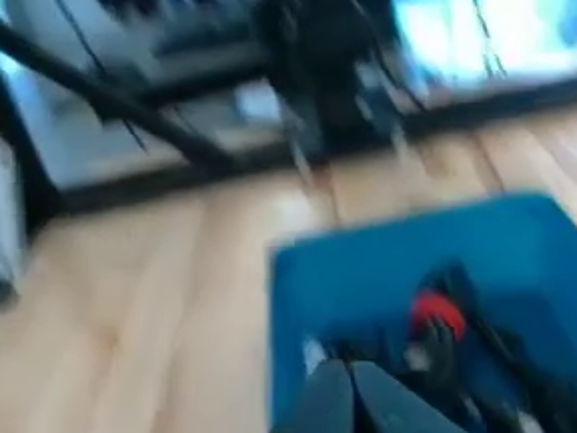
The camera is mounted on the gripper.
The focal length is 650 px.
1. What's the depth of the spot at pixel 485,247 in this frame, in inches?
17.0 inches, roughly.
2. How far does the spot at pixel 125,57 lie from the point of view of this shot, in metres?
About 1.113 metres from the camera.
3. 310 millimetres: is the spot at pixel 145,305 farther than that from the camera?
yes
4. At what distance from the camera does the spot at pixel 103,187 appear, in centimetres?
Roughly 76.1 centimetres from the viewpoint.
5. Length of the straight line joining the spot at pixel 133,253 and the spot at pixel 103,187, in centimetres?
~15.8 centimetres
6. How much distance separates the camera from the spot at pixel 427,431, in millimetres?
It's 76 millimetres away.
